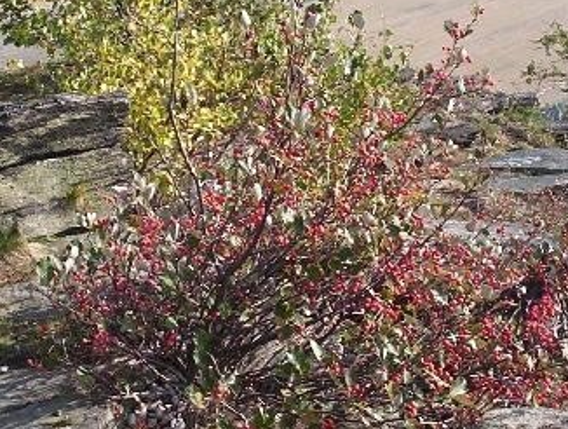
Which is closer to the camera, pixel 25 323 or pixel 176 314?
pixel 176 314

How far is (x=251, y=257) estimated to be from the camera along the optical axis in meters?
11.0

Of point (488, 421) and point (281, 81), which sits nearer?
point (488, 421)

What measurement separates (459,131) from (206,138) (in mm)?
14275

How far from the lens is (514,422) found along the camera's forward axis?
11996 mm

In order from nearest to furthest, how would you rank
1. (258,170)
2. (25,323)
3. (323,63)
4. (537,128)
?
(258,170) → (25,323) → (323,63) → (537,128)

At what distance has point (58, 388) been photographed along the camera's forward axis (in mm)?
11638

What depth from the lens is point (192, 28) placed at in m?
16.6

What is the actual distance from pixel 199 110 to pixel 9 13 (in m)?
5.81

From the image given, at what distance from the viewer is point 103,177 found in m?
15.5

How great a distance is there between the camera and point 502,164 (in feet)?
81.5

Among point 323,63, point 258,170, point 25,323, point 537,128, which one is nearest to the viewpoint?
point 258,170

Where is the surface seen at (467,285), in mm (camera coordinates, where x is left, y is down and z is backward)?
(-2087, 796, -12056)

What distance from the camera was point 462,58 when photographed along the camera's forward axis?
38.0ft

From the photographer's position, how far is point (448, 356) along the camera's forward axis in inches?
461

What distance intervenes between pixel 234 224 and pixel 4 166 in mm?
5264

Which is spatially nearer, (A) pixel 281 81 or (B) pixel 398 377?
(B) pixel 398 377

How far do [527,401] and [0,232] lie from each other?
24.2 ft

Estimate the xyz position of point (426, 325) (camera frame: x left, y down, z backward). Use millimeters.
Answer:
(-1614, 1249, -12098)

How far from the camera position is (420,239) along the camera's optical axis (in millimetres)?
11352

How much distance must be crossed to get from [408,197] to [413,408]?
221 cm

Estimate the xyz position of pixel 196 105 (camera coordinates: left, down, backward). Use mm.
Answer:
(1263, -1570, -15241)

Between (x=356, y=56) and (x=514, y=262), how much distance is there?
11.2 ft
